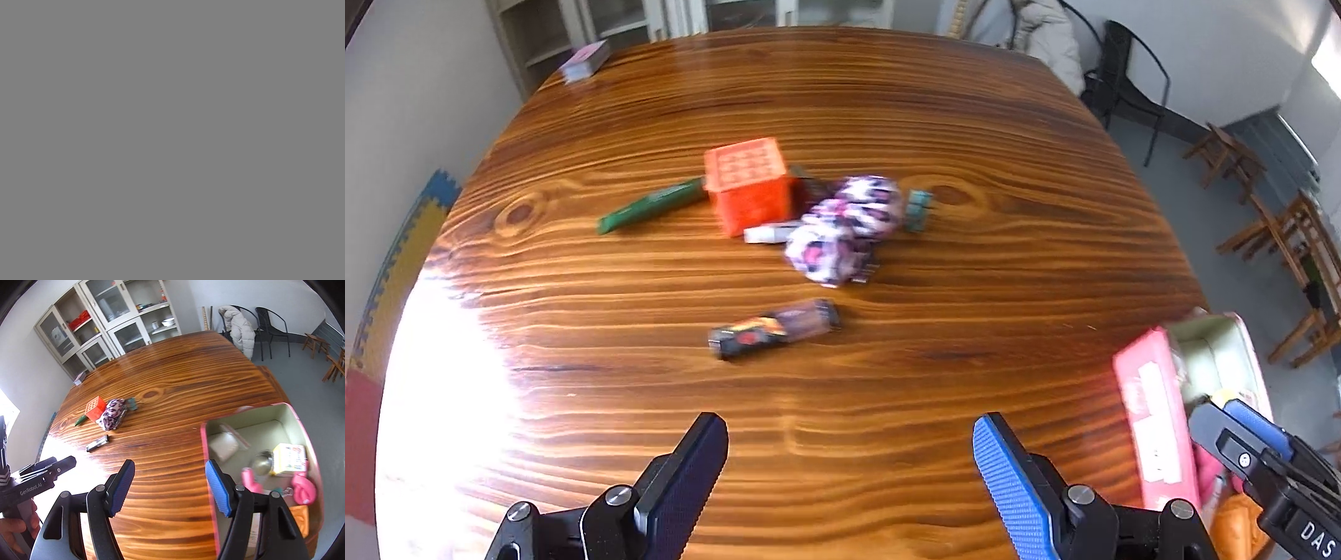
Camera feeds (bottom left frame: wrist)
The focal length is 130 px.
Distance, the spot at pixel x=70, y=416 to the white padded packet at x=223, y=446?
A. 179.7cm
B. 105.1cm
C. 307.5cm
D. 61.4cm
Answer: D
Distance, the spot at pixel x=251, y=400 to the spot at pixel x=61, y=373?
A. 99.0cm
B. 212.8cm
C. 983.1cm
D. 457.4cm
Answer: B
Distance, the spot at pixel x=165, y=378 to the spot at pixel x=88, y=371?
A. 177.5cm
B. 56.8cm
C. 100.4cm
Answer: A
Distance, the spot at pixel x=187, y=478 to the spot at pixel x=81, y=368?
A. 214.1cm
B. 324.0cm
C. 490.3cm
D. 141.5cm
Answer: A
The spot at pixel x=165, y=378 nearer to the lens than the spot at pixel x=187, y=478?
A. No
B. Yes
Answer: A
What is the depth value of the white padded packet at x=223, y=446?
A. 9.4cm
B. 18.8cm
C. 4.7cm
D. 2.3cm
Answer: B
